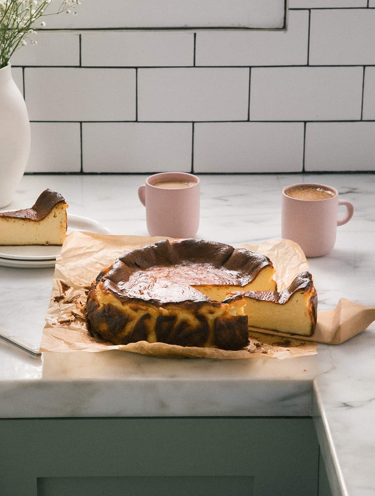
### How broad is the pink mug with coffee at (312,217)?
About 10 cm.

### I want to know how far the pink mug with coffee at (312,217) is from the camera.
About 133 cm.

